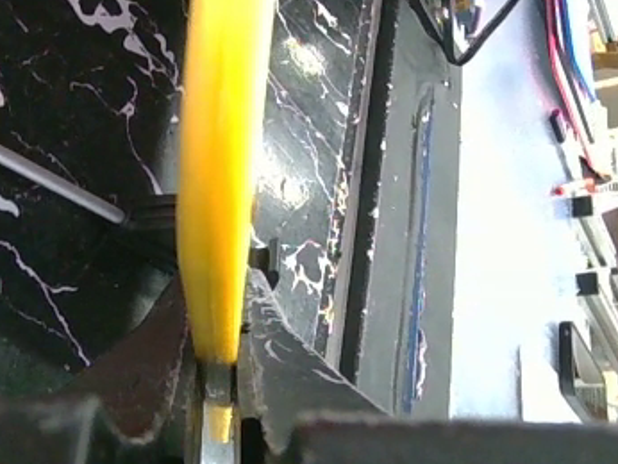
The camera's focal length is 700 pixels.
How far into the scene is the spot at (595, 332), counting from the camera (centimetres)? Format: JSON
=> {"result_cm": 94.0}
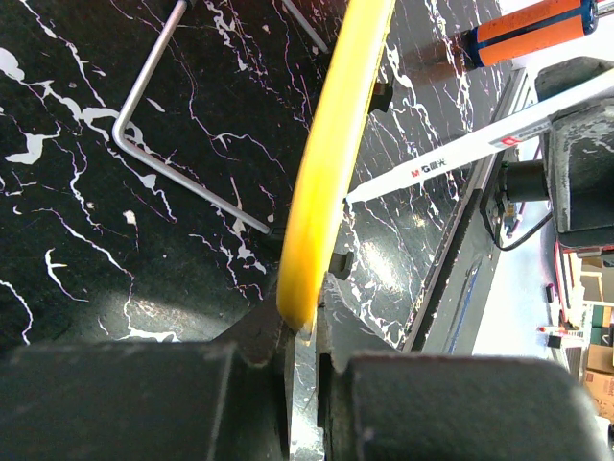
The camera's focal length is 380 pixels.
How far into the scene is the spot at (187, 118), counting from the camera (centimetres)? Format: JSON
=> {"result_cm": 20.5}
